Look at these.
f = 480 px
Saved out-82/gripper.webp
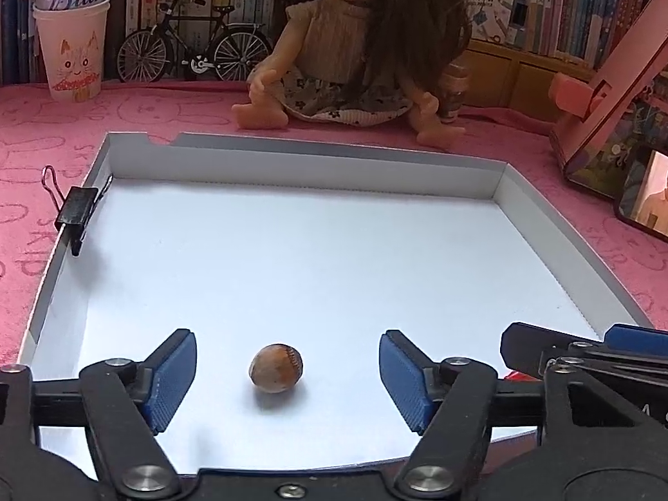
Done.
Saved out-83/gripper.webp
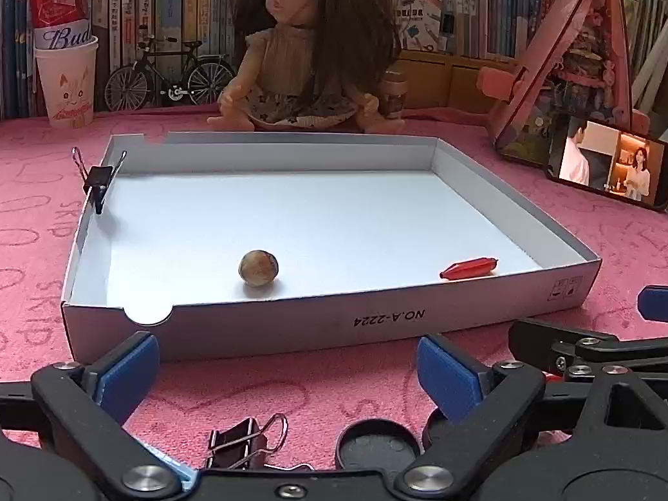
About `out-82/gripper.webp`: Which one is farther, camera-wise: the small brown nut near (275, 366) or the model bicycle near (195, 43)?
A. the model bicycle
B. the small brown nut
A
